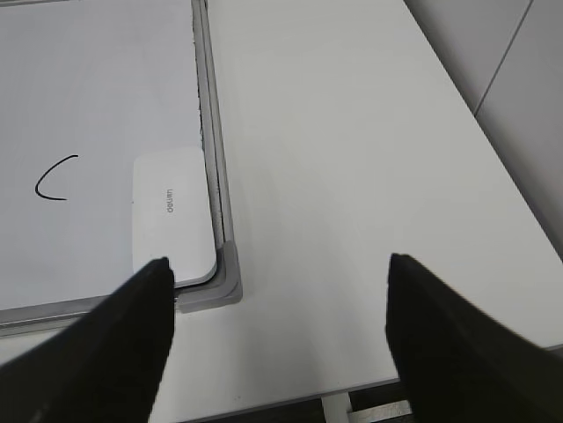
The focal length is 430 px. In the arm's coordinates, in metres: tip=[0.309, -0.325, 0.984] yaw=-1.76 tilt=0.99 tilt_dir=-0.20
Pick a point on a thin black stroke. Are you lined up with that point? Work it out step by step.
Thin black stroke: at (71, 156)
Spot straight below the gripper: (271, 396)
Offset right in the image ≈ -0.189 m
Offset up in the image ≈ 0.215 m
Image right, in the arm's axes = (cos(yaw), sin(yaw)) = (cos(-1.76), sin(-1.76)) = (-0.188, -0.982)
Image up, in the arm's axes = (-sin(yaw), cos(yaw)) = (0.982, -0.188)
Move = offset right * image right + offset up * image up = -0.189 * (-0.188, -0.982) + 0.215 * (0.982, -0.188) = (0.247, 0.145) m
Goal = tip + move = (0.309, -0.325) + (0.247, 0.145) = (0.556, -0.180) m
Length of the move = sqrt(0.247^2 + 0.145^2) = 0.286 m
Lined up (within 0.02 m)? 0.286 >= 0.02, so no
